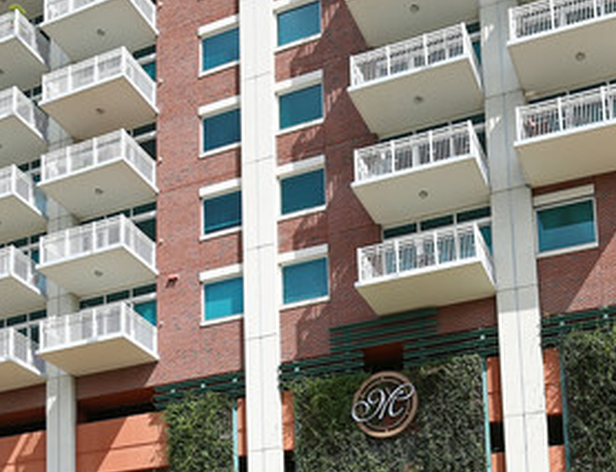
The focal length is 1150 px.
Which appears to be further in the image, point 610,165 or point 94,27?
point 94,27

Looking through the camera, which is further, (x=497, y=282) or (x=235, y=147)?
(x=235, y=147)

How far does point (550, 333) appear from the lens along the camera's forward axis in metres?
30.8

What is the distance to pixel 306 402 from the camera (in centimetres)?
3434

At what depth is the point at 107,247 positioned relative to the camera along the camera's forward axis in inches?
1531

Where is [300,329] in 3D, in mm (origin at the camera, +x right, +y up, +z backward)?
(-220, -2884, -35703)

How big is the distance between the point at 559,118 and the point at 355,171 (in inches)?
263

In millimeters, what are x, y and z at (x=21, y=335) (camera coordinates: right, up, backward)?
(-9908, -3523, -41410)

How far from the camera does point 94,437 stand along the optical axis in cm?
3962

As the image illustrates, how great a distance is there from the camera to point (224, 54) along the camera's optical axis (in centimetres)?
4071

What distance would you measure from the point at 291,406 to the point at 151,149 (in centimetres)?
1193

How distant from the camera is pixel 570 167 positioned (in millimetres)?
31265

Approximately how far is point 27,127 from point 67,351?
9.12 meters

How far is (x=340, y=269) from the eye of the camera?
35.4 m

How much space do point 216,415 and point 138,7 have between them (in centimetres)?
1495

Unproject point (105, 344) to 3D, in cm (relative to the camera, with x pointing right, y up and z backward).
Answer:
(-647, -353, -3796)

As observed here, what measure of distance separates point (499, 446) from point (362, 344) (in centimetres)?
520

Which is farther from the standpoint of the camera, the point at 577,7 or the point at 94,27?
the point at 94,27

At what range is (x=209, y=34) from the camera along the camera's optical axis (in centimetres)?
4114

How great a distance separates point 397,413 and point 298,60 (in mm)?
12543

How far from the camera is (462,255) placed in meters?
31.5
